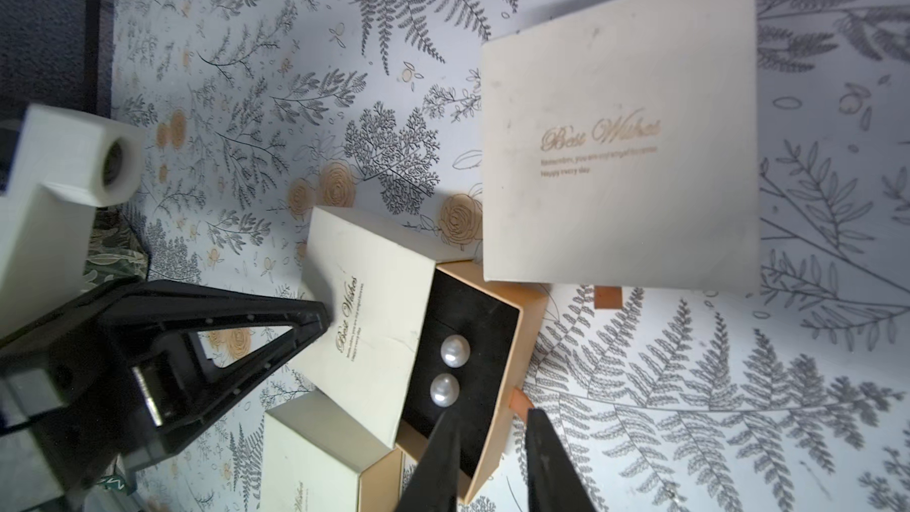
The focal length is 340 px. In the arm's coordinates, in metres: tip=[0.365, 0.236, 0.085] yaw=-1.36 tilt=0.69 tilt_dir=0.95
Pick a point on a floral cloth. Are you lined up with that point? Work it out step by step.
Floral cloth: at (772, 413)
Going straight down, the gripper lands at: (565, 358)
Offset right in the picture ≈ 0.075 m
Offset up in the picture ≈ -0.008 m
Picture right, in the arm's axes = (cos(yaw), sin(yaw)) = (cos(-1.36), sin(-1.36)) = (0.209, -0.978)
Picture up, in the arm's axes = (-sin(yaw), cos(yaw)) = (0.978, 0.209)
Move = offset right × picture right + offset up × picture up = 0.075 × (0.209, -0.978) + (-0.008) × (0.978, 0.209) = (0.008, -0.075) m
Target = tip + move = (0.365, 0.236) + (0.008, -0.075) = (0.373, 0.161) m
Distance to move = √(0.008² + (-0.075)²) = 0.075 m
Lined up (within 0.02 m)? 0.075 ≥ 0.02, so no
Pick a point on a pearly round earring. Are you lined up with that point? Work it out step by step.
Pearly round earring: at (455, 348)
Going straight down, the gripper lands at: (565, 358)
Offset right in the picture ≈ -0.042 m
Offset up in the picture ≈ 0.004 m
Picture right, in the arm's axes = (cos(yaw), sin(yaw)) = (cos(-1.36), sin(-1.36)) = (0.209, -0.978)
Picture up, in the arm's axes = (-sin(yaw), cos(yaw)) = (0.978, 0.209)
Move = offset right × picture right + offset up × picture up = -0.042 × (0.209, -0.978) + 0.004 × (0.978, 0.209) = (-0.005, 0.042) m
Target = tip + move = (0.365, 0.236) + (-0.005, 0.042) = (0.360, 0.278) m
Distance to move = √((-0.005)² + 0.042²) = 0.042 m
Lined up (within 0.02 m)? 0.042 ≥ 0.02, so no
